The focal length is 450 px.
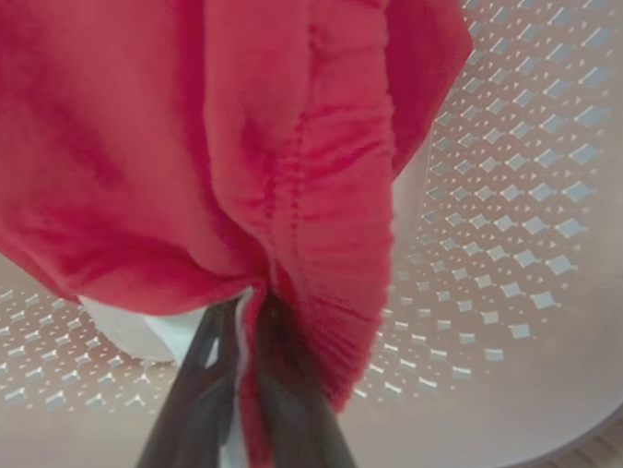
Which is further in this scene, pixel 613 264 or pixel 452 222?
pixel 452 222

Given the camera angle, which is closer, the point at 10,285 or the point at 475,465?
the point at 475,465

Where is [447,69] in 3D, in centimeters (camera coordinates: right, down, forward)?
(4.9, -6.0, 17.3)

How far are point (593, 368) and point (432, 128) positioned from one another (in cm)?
10.2

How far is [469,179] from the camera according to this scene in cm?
17.2

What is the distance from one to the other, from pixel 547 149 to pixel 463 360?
0.070 meters

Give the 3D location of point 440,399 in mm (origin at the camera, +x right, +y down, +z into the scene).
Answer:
(38, 49, 141)

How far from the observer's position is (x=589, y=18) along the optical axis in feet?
0.448

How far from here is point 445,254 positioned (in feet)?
0.579

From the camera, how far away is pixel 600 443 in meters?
0.113

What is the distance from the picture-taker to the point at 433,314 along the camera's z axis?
0.552ft

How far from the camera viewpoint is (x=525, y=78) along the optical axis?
0.154m

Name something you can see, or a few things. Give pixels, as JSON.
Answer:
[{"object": "red garment", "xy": [135, 97]}]

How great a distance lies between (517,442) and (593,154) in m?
0.081

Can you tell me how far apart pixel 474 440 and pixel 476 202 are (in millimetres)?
80

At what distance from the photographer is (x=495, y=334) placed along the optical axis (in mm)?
150

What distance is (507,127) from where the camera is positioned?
0.160m
